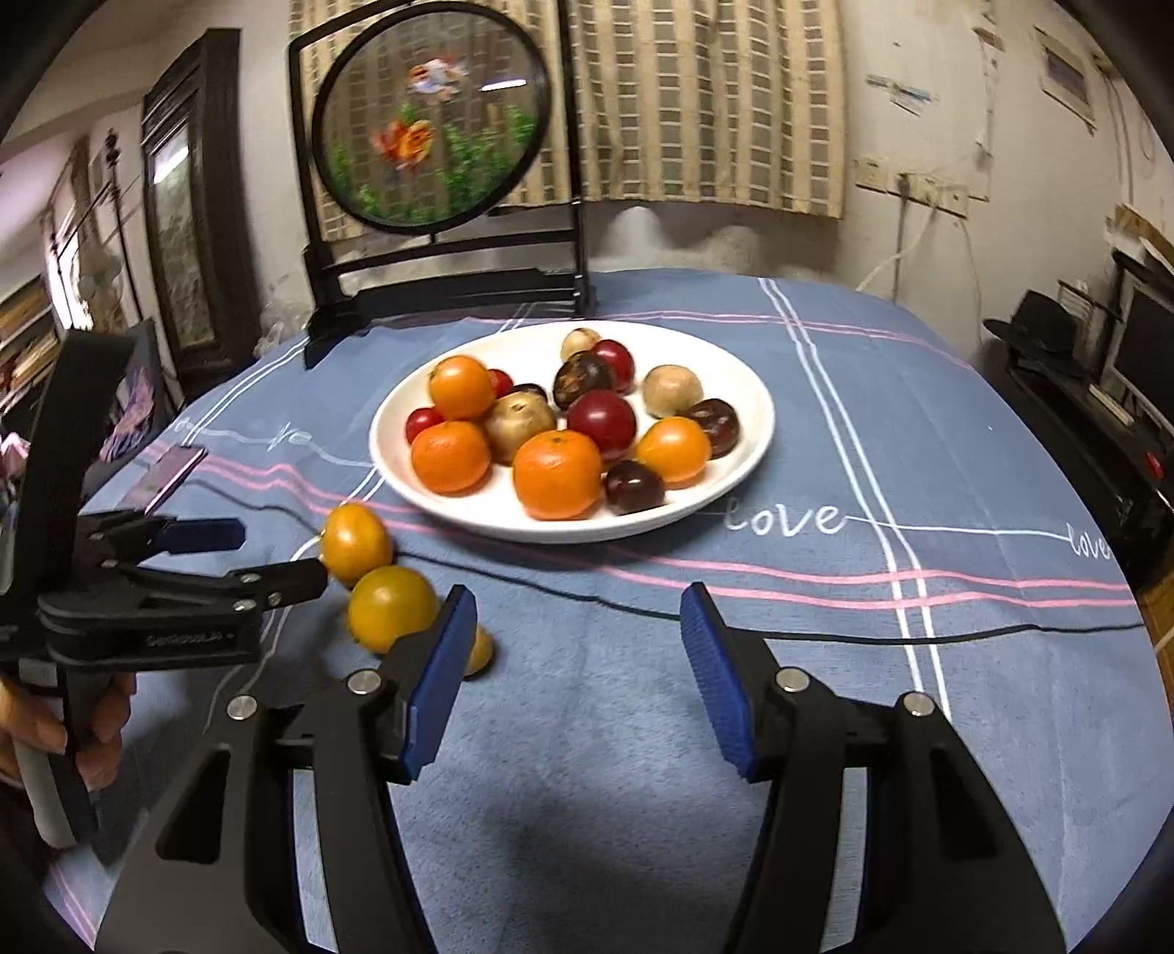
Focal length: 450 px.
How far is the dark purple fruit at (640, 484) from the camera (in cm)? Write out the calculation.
Real span ≈ 2.7 cm
Endpoints: (605, 490), (663, 481)
Span in the image = √((663 − 605)² + (490 − 481)²) = 59 px
Distance from the camera = focal length × real span ÷ span in the image = 450 × 2.7 ÷ 59 = 20.6 cm
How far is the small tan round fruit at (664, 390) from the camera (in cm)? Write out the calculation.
Real span ≈ 4.0 cm
Endpoints: (642, 396), (700, 382)
Span in the image = √((700 − 642)² + (396 − 382)²) = 60 px
Distance from the camera = focal length × real span ÷ span in the image = 450 × 4.0 ÷ 60 = 30.0 cm
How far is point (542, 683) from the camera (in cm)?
16.2
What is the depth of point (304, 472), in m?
0.277
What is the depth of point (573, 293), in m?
0.468
